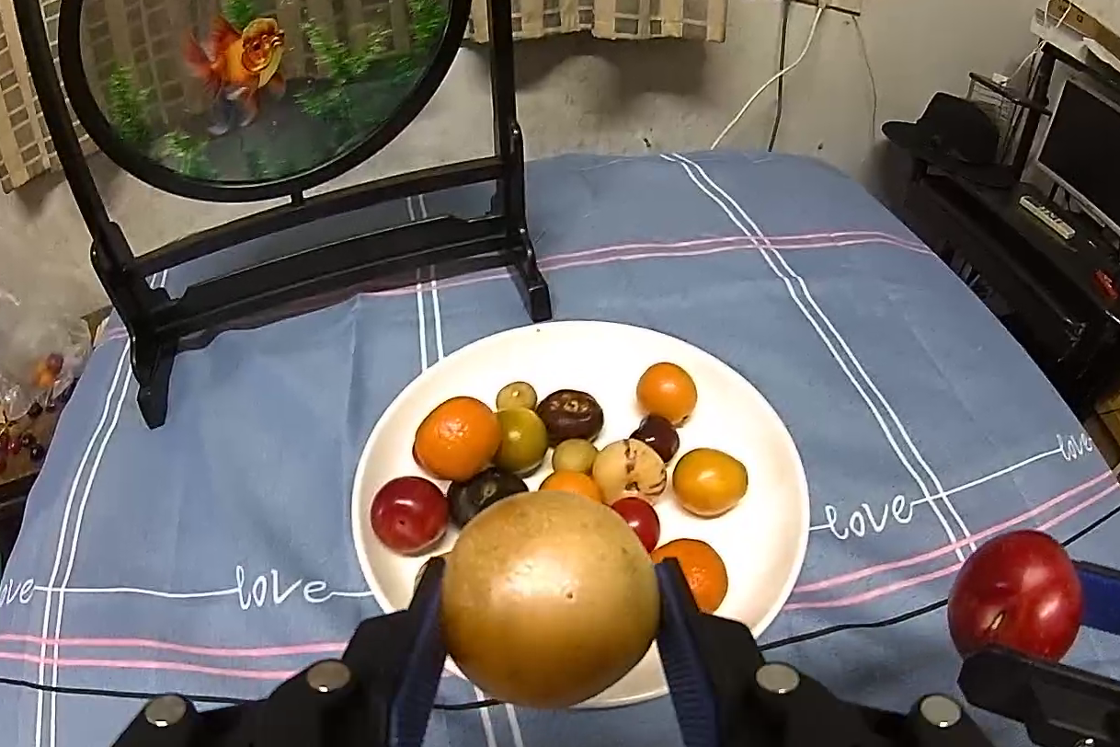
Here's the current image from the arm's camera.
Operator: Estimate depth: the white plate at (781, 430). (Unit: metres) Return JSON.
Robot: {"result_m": 0.321}
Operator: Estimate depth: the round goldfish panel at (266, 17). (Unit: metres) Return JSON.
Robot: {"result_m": 0.270}
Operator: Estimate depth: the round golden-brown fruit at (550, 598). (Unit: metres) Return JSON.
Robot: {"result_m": 0.098}
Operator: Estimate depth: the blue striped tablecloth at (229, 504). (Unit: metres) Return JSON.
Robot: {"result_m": 0.330}
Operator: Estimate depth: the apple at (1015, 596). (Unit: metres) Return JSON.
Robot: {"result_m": 0.093}
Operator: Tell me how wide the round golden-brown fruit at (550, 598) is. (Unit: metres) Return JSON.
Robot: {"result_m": 0.043}
